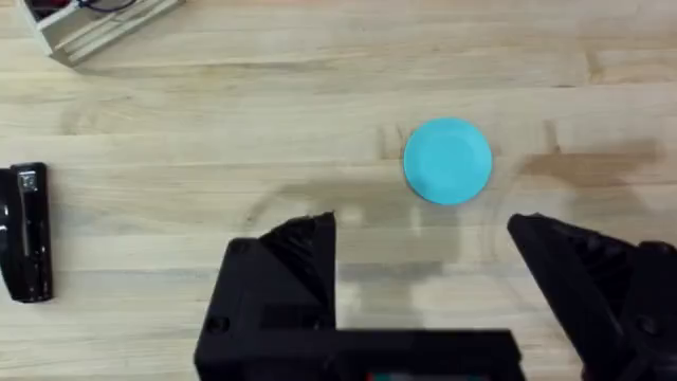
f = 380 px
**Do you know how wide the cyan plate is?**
The real-world width of the cyan plate is close to 4.5 in.

